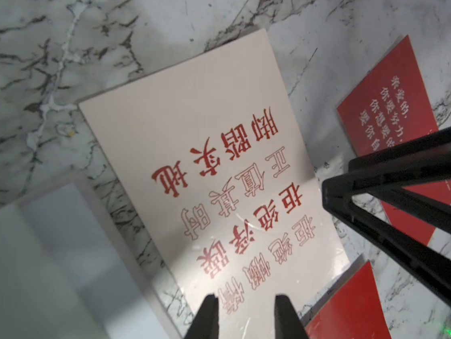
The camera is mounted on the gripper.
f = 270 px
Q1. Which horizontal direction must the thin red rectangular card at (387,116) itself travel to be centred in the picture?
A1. Left.

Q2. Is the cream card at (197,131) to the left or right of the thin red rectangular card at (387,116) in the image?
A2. Left.

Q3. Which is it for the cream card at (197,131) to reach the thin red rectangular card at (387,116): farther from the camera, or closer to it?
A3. Farther.

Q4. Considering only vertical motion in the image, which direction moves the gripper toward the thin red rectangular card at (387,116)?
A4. Up.

